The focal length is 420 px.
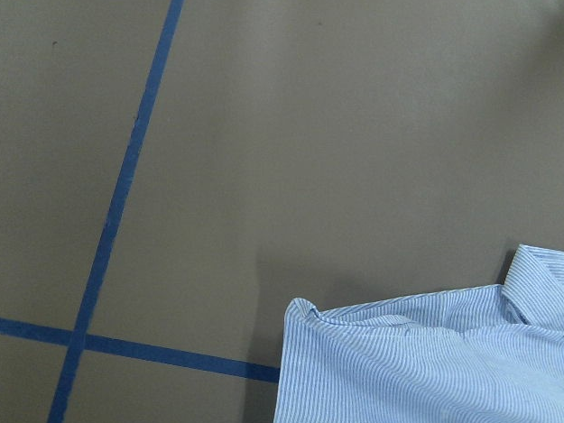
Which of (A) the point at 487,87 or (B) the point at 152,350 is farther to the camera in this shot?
(A) the point at 487,87

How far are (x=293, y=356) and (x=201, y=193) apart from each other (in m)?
0.13

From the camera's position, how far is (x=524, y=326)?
297 mm

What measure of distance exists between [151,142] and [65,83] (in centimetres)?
8.0

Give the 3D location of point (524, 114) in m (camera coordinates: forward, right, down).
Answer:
(0.357, 0.207, -0.082)

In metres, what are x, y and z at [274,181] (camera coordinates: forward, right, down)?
(0.316, -0.005, -0.022)

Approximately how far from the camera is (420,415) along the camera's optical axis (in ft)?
0.91

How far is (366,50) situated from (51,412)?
1.153 feet

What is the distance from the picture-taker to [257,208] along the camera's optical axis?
0.31m

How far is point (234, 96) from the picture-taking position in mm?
328

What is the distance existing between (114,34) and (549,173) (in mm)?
368

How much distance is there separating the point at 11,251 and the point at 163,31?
19.9 cm

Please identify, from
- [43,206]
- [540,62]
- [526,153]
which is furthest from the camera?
[540,62]

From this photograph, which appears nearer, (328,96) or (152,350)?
(152,350)

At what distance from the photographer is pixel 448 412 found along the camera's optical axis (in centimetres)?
27.7

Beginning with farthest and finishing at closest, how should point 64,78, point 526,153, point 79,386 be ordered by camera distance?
point 526,153, point 64,78, point 79,386

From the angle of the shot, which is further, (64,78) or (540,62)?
(540,62)

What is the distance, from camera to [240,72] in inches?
13.17

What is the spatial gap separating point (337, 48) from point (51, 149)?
0.23m

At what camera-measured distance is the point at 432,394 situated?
274 mm

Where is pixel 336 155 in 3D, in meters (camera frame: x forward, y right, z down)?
(0.327, 0.042, -0.044)

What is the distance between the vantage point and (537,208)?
336mm

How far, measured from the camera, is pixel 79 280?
0.28m
